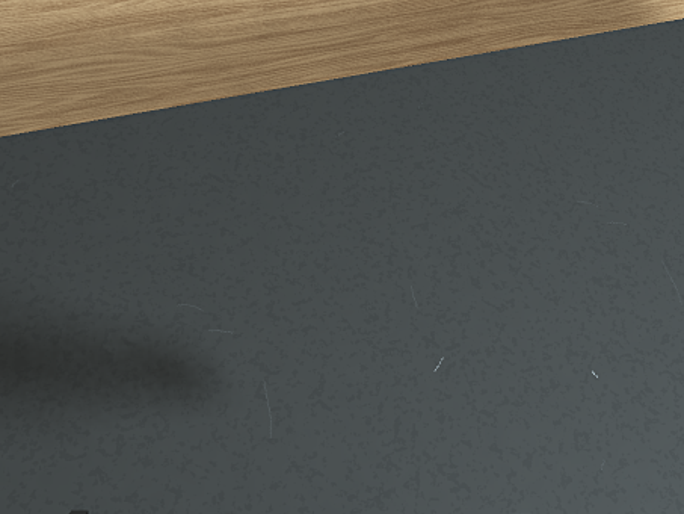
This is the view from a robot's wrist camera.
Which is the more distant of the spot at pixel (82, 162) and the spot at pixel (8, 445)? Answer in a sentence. The spot at pixel (82, 162) is deeper.
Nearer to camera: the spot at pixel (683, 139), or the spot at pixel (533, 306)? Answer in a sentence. I'd say the spot at pixel (533, 306).
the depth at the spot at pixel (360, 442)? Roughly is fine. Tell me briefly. About 0.25 m.
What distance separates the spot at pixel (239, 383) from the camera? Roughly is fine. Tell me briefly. 0.26 m, roughly.
